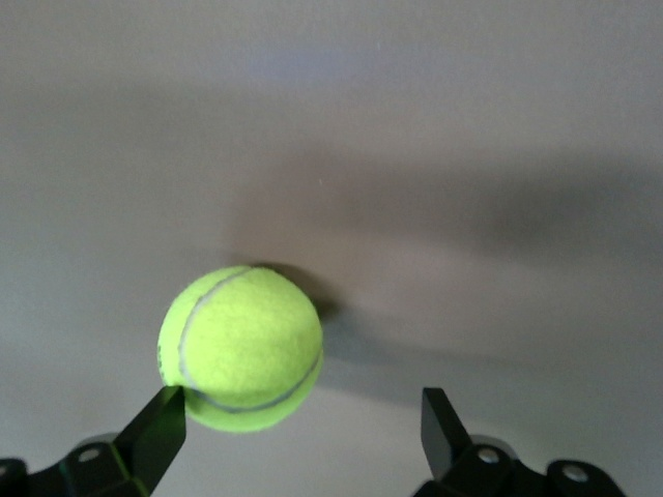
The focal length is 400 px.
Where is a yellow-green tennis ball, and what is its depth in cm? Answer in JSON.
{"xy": [240, 337], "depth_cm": 14.0}
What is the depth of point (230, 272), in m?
0.153
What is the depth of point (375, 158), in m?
0.138
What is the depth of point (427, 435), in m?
0.140
